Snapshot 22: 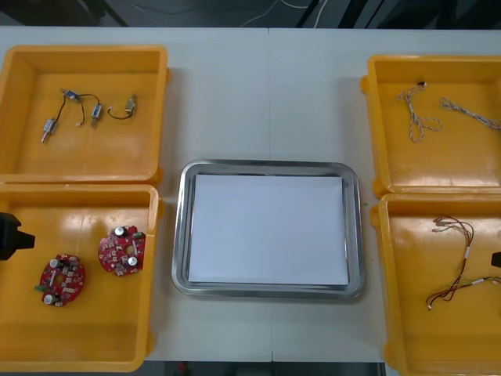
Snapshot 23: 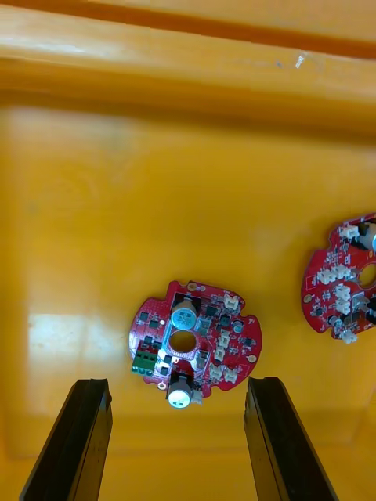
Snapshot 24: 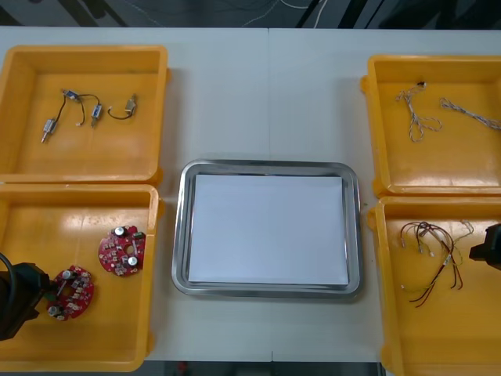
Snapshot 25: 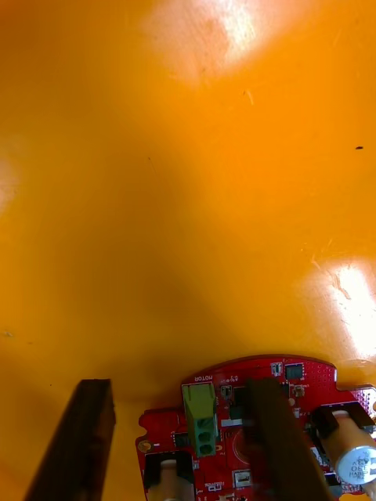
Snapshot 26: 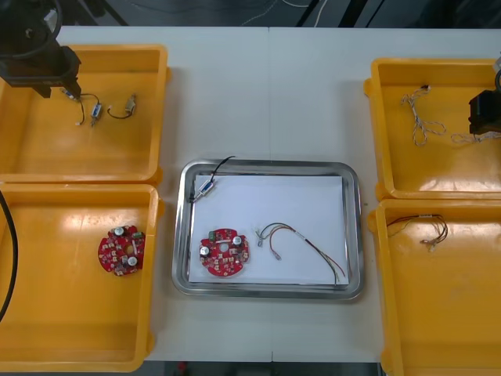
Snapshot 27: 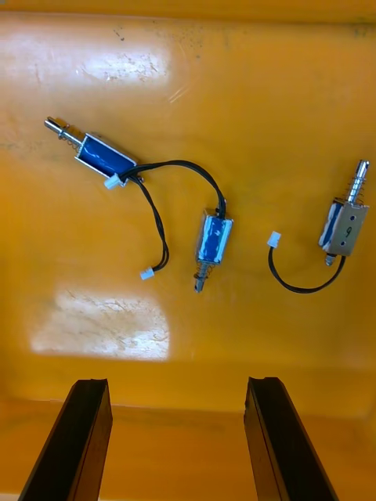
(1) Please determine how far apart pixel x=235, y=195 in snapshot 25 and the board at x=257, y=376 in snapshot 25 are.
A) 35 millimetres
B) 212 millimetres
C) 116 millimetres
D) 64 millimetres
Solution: D)
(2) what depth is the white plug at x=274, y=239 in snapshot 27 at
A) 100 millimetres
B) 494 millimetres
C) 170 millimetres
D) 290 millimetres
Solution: C)
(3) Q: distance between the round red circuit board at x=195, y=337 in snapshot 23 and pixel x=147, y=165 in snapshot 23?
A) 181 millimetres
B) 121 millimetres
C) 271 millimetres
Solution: B)
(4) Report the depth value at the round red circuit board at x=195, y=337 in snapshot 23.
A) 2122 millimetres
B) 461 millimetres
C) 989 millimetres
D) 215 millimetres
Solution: D)
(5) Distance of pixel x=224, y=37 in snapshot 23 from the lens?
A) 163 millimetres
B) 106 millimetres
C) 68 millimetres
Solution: B)
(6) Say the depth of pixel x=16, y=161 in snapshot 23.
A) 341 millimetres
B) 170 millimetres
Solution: B)
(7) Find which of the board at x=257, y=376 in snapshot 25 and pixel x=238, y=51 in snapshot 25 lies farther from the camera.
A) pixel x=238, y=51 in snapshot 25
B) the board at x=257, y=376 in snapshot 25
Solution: B)
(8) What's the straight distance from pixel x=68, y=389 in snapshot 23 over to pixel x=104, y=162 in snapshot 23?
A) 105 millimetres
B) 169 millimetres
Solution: B)
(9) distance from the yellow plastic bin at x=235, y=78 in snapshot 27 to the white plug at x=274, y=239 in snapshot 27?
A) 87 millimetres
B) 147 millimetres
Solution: A)
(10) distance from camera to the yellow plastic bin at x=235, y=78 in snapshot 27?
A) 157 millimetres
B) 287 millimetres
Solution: A)
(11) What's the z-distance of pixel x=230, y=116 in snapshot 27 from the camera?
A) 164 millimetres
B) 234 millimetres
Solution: A)
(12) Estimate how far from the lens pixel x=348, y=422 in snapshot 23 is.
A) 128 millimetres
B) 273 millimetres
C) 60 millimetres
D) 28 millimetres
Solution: B)
